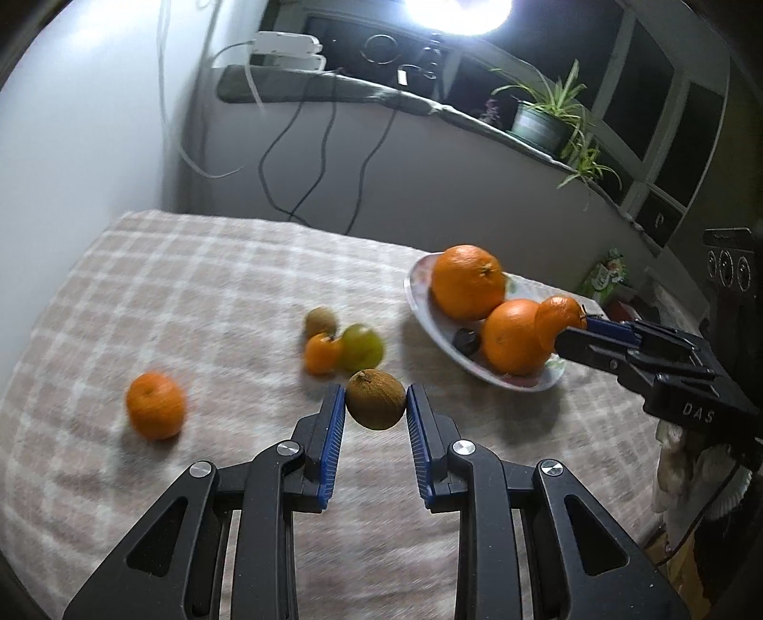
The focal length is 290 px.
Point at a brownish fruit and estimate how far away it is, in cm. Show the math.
Location: (321, 322)
Edge pixels: (304, 323), (336, 321)
Span in pixels = sqrt((336 - 304)^2 + (323 - 321)^2) = 32 px
True span ≈ 2.4 cm
Distance from the camera = focal length * true span / span in pixels = 290 * 2.4 / 32 = 21.8 cm
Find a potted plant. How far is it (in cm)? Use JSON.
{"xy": [539, 122], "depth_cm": 52.5}
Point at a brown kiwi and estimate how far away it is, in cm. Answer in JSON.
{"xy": [376, 399], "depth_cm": 11.4}
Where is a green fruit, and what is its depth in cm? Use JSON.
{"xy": [363, 347], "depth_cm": 20.0}
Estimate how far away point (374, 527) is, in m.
0.133
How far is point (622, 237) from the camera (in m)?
0.718
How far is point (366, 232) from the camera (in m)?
0.656
